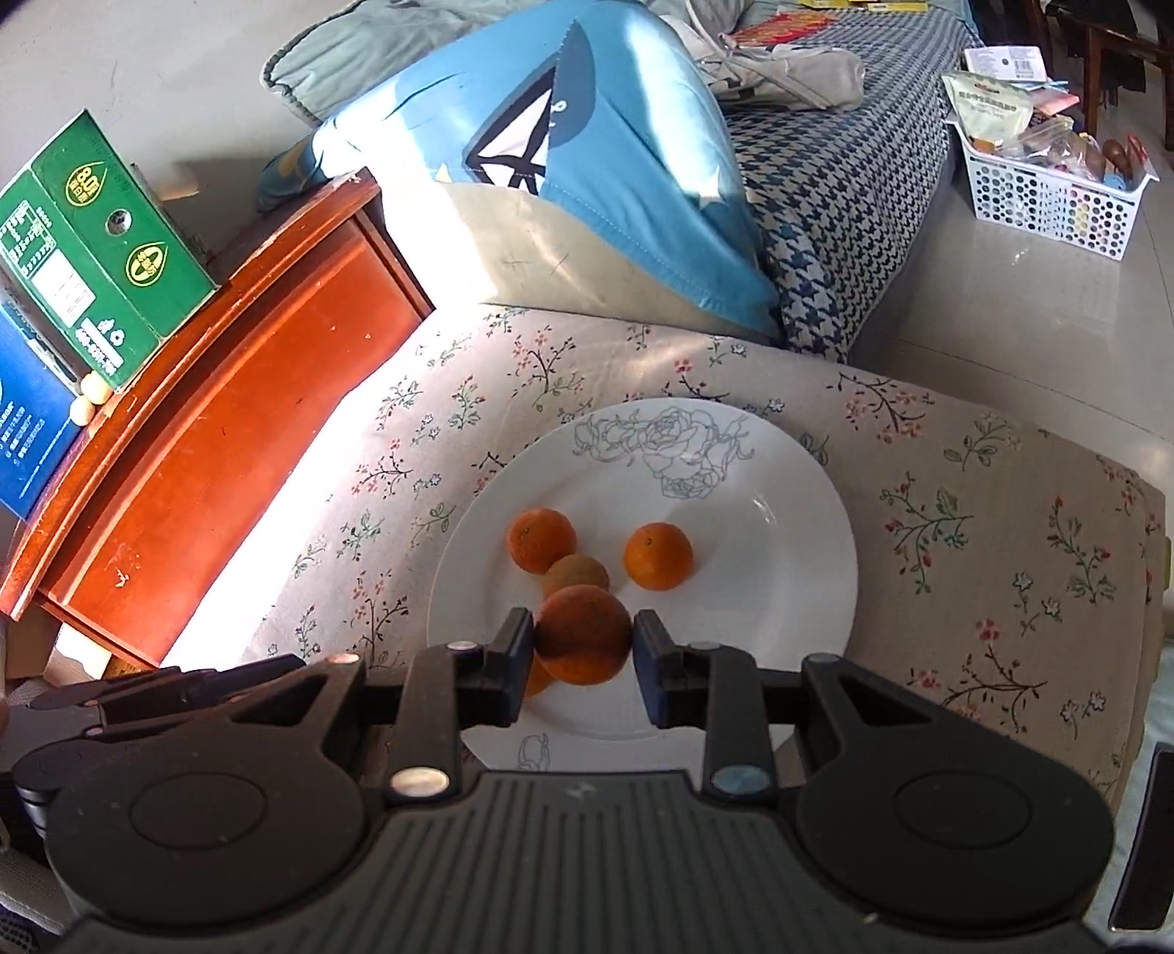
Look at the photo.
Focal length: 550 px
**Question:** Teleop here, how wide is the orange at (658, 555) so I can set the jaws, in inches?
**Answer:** 1.2in

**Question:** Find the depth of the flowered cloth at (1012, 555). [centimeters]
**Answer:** 17.9cm

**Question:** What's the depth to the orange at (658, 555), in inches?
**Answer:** 8.8in

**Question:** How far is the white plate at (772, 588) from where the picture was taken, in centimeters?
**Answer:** 21.5cm

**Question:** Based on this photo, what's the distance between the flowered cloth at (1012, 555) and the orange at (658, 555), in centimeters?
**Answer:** 16.0cm

